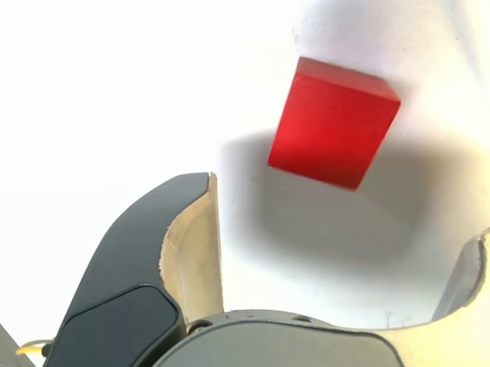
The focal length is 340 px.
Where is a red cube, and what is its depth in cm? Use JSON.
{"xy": [333, 121], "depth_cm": 13.1}
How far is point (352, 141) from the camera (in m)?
0.133
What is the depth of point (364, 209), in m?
0.193
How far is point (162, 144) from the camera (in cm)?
20.1
